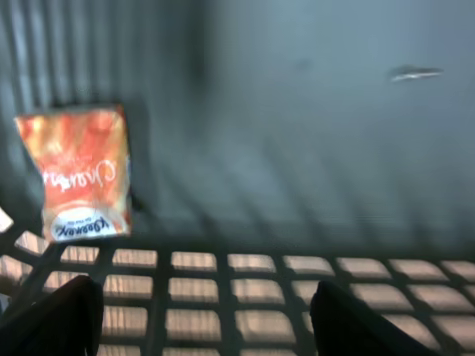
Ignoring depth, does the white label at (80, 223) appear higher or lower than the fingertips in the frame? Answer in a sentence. The white label at (80, 223) is higher in the frame.
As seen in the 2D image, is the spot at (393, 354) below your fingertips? Yes.
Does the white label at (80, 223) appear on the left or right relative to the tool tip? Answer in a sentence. The white label at (80, 223) is positioned to the gripper's left.
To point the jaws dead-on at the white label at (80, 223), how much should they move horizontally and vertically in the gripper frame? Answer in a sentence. To center the white label at (80, 223) on the tool axis, the gripper moves 7.4 cm left and 3.6 cm down.
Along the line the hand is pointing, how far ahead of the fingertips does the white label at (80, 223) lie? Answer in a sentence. Ignoring sideways offset, the white label at (80, 223) is ahead of the fingertips along the gripper's pointing direction by 9.3 cm.
